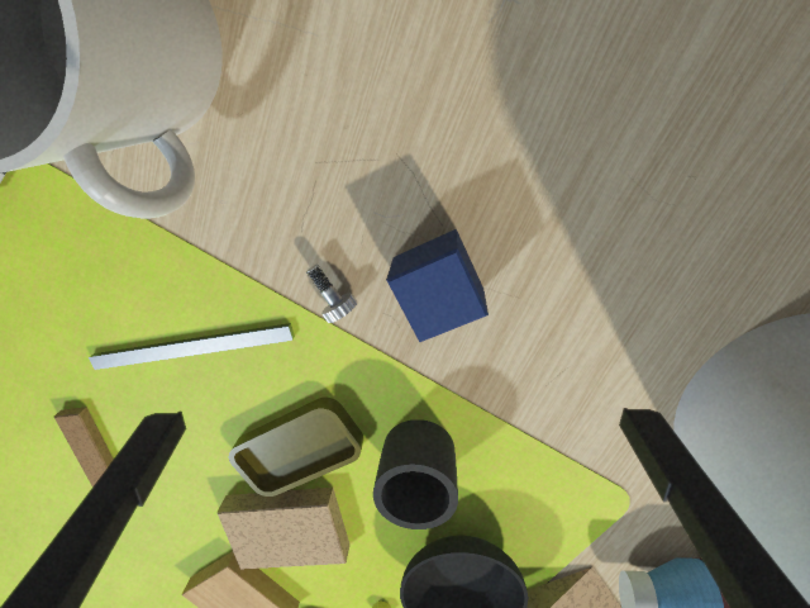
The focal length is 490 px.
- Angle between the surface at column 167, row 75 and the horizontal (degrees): 89
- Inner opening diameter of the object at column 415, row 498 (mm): 37
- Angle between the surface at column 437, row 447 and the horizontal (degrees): 88
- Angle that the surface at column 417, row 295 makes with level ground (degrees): 0
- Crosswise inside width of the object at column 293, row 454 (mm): 36
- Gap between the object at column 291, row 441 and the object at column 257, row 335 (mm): 42
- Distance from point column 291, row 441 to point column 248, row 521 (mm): 64
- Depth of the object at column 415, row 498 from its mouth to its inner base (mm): 35
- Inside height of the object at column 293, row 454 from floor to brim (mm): 8
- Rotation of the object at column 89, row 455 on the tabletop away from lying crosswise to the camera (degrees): 80
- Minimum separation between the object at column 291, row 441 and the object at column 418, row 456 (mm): 12
